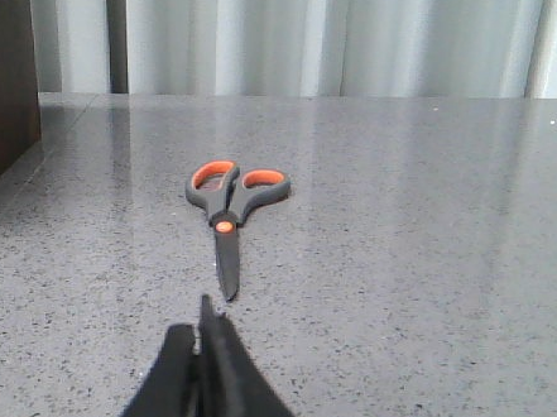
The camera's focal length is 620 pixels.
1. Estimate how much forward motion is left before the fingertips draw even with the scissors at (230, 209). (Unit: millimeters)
302 millimeters
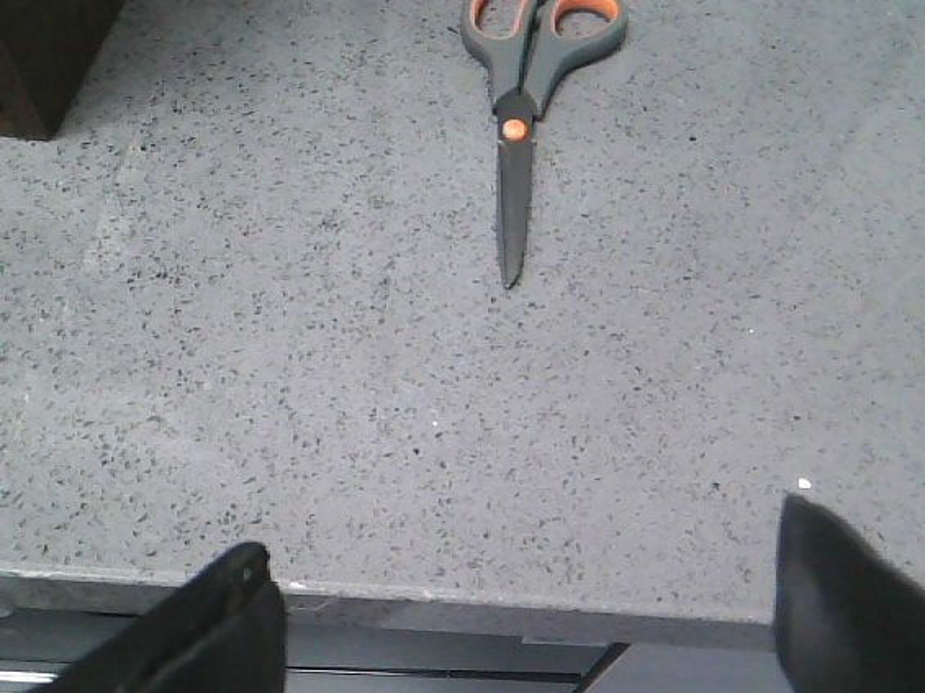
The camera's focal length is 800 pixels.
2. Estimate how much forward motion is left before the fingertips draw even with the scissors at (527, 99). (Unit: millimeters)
282 millimeters
